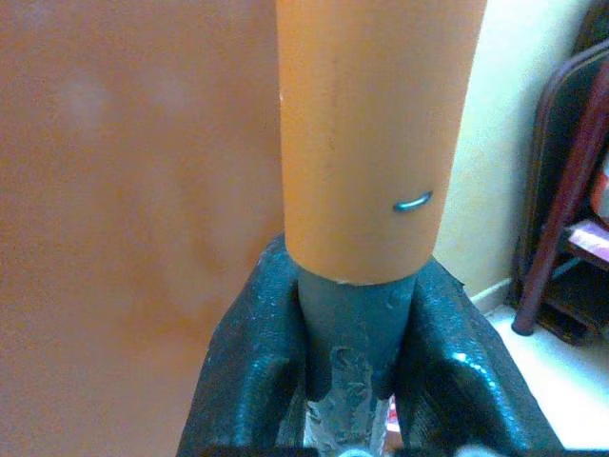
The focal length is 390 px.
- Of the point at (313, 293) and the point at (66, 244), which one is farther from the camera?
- Probably the point at (66, 244).
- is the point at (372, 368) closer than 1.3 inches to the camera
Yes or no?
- No
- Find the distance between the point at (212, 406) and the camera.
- 2.2 inches or so.
